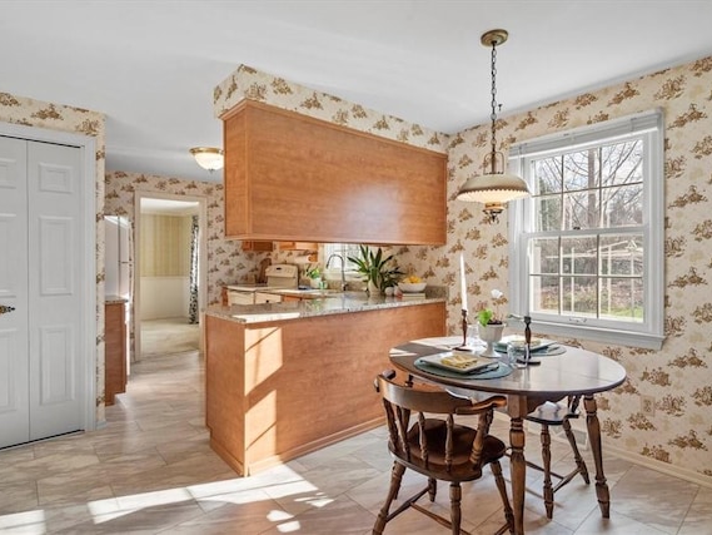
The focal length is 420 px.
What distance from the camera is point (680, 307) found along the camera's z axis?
2.67m

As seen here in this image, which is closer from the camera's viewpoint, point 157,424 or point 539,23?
point 539,23

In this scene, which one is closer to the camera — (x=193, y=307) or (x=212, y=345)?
(x=212, y=345)

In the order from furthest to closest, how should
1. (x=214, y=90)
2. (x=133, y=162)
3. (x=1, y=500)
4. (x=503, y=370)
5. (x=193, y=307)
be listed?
(x=193, y=307) → (x=133, y=162) → (x=214, y=90) → (x=1, y=500) → (x=503, y=370)

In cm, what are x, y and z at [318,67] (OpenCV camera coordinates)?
(-24, -125, 265)

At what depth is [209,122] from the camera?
3695 millimetres

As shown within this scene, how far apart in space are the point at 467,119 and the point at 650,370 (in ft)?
7.73

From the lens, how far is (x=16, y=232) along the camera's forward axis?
9.94 ft

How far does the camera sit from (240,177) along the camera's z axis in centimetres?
280

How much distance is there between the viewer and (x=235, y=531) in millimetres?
2075

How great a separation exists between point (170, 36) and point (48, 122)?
161 centimetres

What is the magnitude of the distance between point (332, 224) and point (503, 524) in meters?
2.16

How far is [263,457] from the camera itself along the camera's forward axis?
2.71m

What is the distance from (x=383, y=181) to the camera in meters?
3.62

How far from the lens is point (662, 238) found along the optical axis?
2.74 meters

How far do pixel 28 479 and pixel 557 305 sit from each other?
3.81 m

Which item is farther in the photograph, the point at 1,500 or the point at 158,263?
the point at 158,263

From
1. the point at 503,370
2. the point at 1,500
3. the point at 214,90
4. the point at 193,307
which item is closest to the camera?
the point at 503,370

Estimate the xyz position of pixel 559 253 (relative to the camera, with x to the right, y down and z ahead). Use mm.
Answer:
(1607, -108, 3340)

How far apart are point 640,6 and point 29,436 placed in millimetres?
4626

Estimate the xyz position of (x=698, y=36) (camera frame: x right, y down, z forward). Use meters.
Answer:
(1.88, -1.26, 2.32)

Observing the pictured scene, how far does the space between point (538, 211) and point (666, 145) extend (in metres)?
0.96

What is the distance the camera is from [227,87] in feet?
9.27
